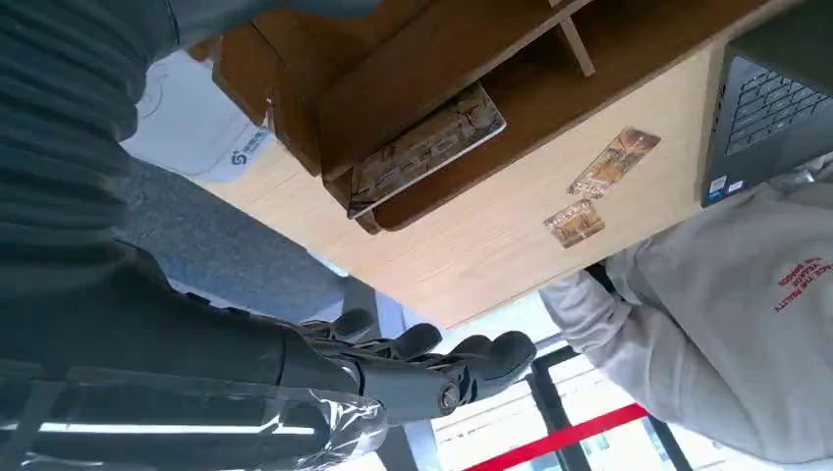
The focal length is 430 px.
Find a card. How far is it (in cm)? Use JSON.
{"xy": [635, 142], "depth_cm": 40.0}
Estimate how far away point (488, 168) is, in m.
0.161
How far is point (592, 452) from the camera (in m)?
3.338
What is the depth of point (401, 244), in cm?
43.7
